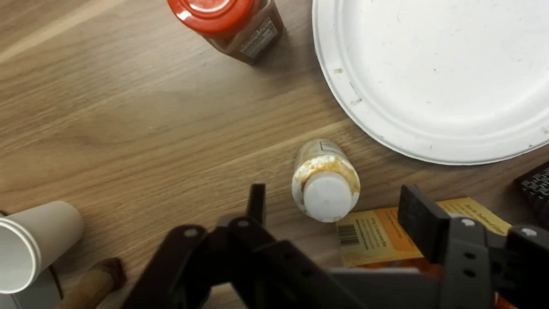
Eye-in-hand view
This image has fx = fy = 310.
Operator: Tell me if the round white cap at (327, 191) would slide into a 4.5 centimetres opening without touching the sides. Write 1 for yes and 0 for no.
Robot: 1
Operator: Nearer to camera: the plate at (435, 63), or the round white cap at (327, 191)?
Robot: round white cap
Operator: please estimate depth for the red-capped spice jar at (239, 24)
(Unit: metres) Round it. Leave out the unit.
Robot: 0.15
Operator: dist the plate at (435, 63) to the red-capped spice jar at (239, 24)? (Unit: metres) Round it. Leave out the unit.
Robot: 0.16
